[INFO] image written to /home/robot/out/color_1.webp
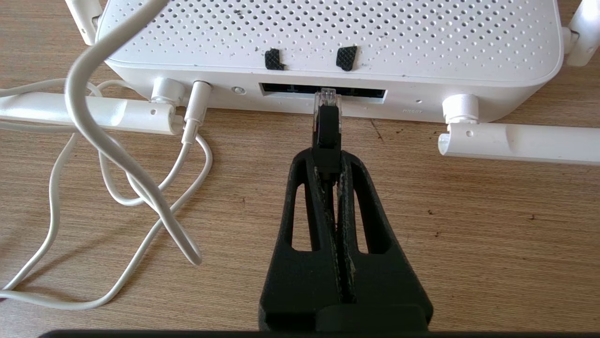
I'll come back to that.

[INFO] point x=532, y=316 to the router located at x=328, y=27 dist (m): 0.146
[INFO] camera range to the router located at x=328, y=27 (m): 0.125
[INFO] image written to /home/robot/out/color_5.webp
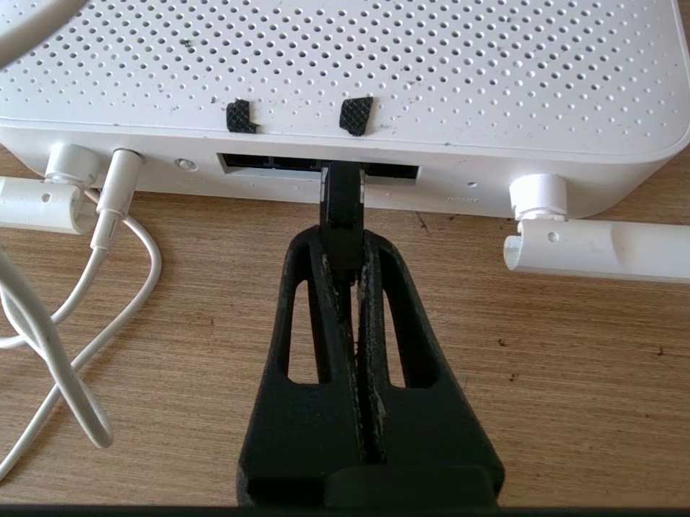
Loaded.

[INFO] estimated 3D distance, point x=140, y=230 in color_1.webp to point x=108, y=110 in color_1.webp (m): 0.061
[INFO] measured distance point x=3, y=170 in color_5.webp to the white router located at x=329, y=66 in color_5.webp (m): 0.135
